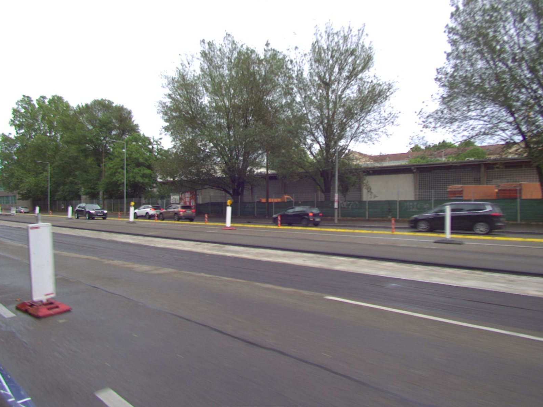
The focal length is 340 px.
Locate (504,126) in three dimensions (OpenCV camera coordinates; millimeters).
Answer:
(14993, -4848, 22086)

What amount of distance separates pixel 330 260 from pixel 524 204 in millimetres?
18407

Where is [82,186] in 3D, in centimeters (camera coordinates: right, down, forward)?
(-3991, -344, 7109)

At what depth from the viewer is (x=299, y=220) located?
2446 cm

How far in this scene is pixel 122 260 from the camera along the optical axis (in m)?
10.4

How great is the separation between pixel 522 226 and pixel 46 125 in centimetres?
8885

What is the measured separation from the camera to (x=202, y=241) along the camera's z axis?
563 inches

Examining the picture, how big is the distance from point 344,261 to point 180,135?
1203 inches

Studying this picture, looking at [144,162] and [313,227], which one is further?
[144,162]

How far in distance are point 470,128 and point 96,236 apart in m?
25.2

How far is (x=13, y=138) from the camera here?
75288 millimetres

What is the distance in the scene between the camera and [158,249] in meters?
13.1

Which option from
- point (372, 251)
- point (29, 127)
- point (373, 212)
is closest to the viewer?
point (372, 251)

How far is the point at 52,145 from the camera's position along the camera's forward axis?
77675mm

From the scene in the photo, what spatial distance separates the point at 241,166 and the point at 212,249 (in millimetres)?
20356

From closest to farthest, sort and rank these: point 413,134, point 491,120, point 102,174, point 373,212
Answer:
1. point 491,120
2. point 413,134
3. point 373,212
4. point 102,174

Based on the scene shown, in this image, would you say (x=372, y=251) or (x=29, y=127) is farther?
(x=29, y=127)

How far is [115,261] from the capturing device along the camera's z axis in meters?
10.2

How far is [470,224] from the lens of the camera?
17.5 meters

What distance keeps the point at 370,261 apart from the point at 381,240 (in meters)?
4.71

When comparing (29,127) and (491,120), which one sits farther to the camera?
(29,127)

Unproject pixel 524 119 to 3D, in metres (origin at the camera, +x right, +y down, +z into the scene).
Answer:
(15.91, -5.14, 21.61)

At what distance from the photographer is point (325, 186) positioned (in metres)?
31.1
